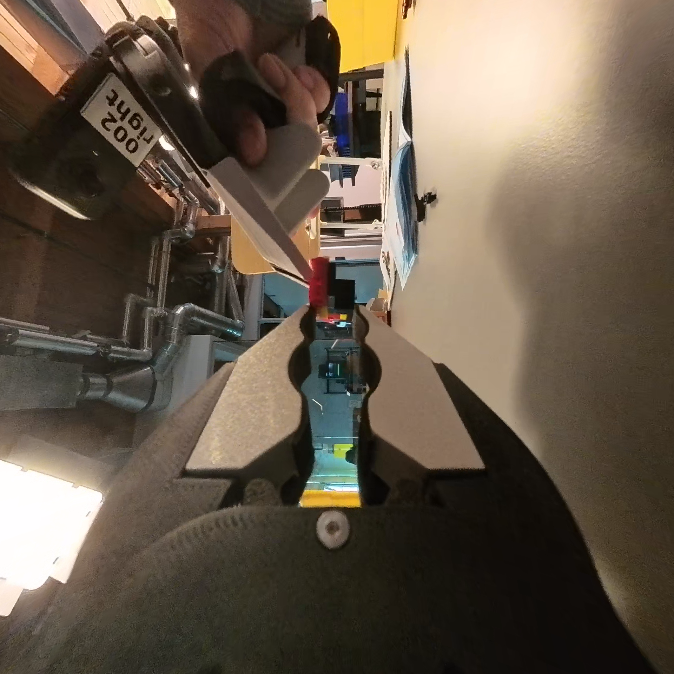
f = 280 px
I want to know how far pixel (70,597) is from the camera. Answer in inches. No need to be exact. 2 inches.
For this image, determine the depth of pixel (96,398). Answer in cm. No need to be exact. Roughly 222 centimetres from the viewpoint.
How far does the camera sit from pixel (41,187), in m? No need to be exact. Approximately 0.16 metres.
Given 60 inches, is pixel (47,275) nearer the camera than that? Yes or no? No.
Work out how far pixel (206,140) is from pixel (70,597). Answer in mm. The distance is about 163 millimetres.
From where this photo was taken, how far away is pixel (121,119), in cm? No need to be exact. The camera is 17 centimetres from pixel (121,119).
